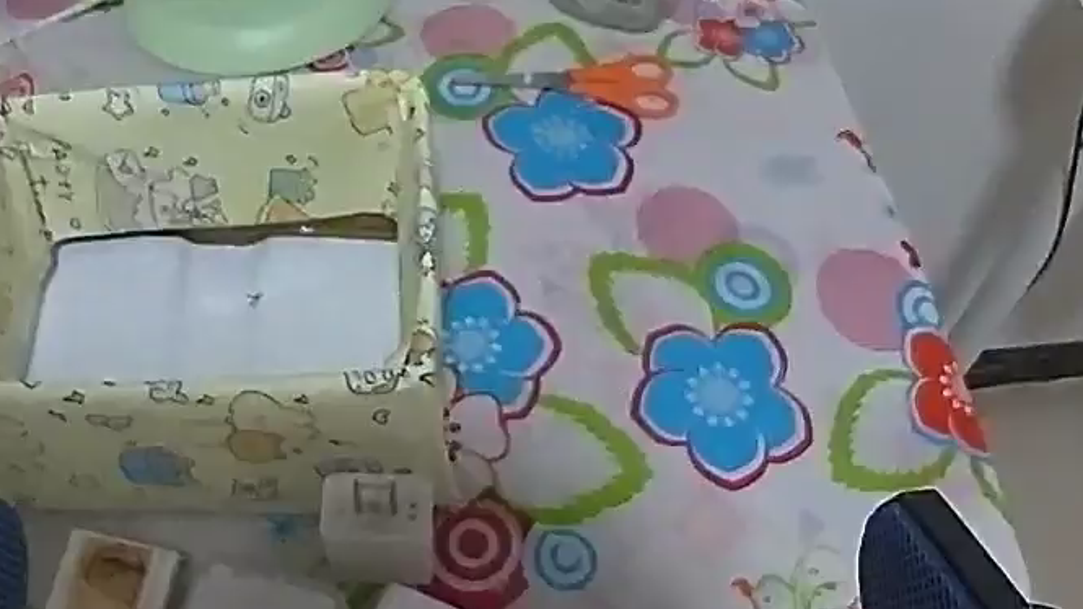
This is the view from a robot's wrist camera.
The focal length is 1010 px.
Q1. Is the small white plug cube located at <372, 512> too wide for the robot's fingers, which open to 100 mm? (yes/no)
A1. No

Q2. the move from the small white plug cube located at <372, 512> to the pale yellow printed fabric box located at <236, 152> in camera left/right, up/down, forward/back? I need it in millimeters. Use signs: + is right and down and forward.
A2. -67, -135, 92

